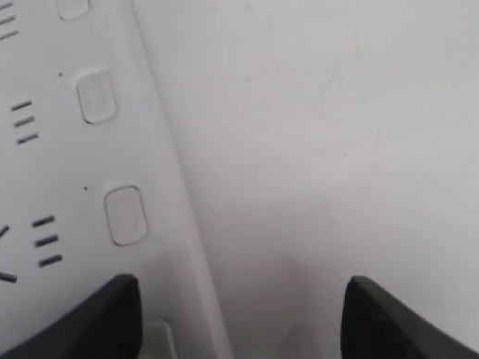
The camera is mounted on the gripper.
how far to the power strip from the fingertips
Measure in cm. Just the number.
7.0
